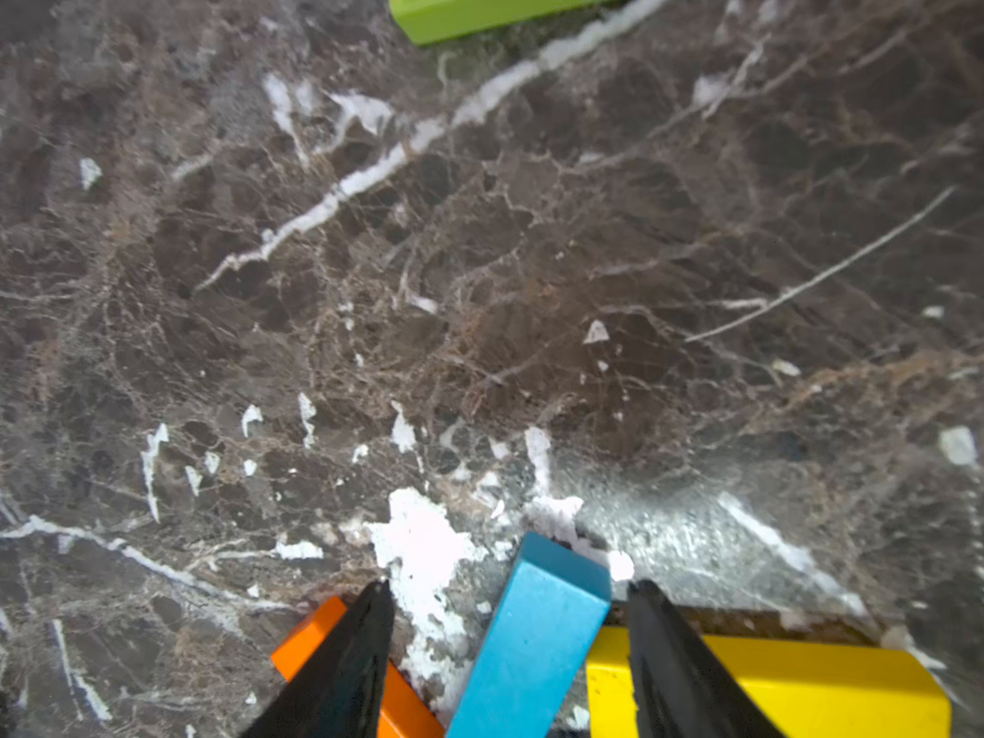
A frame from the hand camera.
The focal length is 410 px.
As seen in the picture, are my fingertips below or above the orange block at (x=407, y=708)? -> In the picture, the fingertips are above the orange block at (x=407, y=708).
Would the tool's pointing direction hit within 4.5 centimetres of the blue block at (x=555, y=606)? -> yep
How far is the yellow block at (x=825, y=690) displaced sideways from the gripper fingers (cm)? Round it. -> Probably 8 centimetres right.
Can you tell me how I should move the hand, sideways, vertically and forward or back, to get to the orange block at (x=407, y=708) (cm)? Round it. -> 4 centimetres left, 9 centimetres down and 2 centimetres forward to get there.
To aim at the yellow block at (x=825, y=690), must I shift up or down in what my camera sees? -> That's a move down.
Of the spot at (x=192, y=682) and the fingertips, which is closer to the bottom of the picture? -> The spot at (x=192, y=682) is closer to the bottom edge than the fingertips.
